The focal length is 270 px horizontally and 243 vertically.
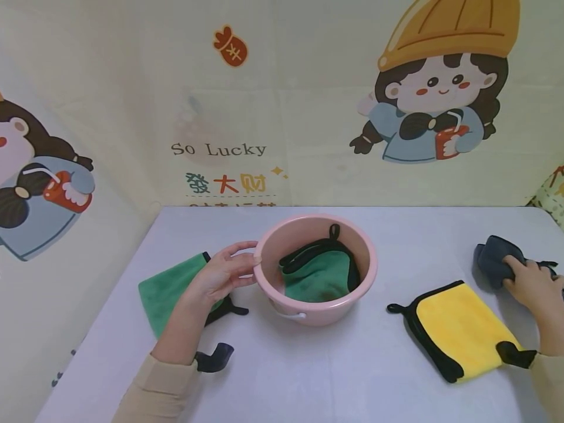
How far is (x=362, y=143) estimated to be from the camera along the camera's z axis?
22.33 inches

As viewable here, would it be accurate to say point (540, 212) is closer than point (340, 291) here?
No

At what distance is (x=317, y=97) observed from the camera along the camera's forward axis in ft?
1.643

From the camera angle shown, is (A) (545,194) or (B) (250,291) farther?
(A) (545,194)

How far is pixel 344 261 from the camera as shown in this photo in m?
0.486

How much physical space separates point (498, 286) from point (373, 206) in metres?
0.331

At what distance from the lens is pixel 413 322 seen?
45.8cm

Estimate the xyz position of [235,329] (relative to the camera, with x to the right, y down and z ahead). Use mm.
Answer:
(-84, 242, 508)

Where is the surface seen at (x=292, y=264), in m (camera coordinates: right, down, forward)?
(0.021, 0.111, 0.509)

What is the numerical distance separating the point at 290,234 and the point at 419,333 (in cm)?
29.0

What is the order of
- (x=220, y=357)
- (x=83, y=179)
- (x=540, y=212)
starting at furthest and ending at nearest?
(x=540, y=212), (x=83, y=179), (x=220, y=357)

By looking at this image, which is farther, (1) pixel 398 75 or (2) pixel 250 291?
(2) pixel 250 291

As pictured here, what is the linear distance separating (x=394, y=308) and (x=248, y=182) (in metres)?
0.449

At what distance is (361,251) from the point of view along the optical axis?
17.63 inches

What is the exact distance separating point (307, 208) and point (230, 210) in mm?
208

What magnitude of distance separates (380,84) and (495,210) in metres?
0.467

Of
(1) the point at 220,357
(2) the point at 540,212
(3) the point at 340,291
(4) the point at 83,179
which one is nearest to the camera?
(1) the point at 220,357

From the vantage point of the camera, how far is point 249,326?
1.671ft

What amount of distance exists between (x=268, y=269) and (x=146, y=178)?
0.399 meters

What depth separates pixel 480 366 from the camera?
0.403 m

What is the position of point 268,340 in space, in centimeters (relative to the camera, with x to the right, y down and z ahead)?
(-2.4, 25.5, 48.6)

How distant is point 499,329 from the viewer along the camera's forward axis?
1.416ft

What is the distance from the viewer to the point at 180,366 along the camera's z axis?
1.128 ft
